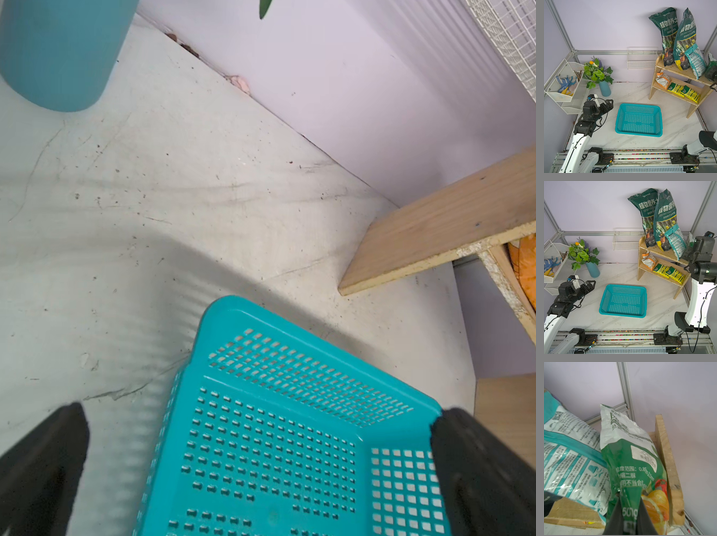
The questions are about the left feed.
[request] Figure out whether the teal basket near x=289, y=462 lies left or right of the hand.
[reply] right
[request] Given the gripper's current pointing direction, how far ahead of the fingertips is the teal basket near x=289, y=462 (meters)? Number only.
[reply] 0.18
